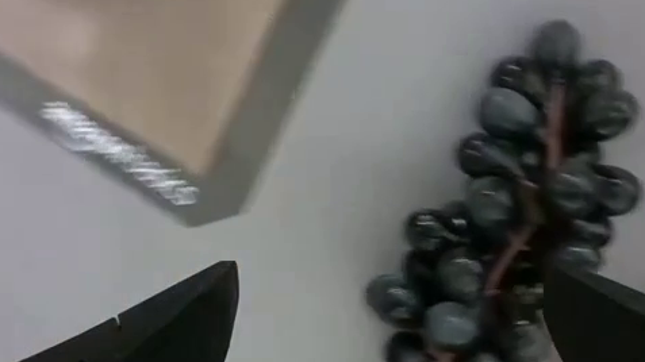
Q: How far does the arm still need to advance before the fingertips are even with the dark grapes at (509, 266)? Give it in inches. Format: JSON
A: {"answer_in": 1.4}
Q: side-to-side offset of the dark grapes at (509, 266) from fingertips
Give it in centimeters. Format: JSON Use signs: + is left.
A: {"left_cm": -4.1}
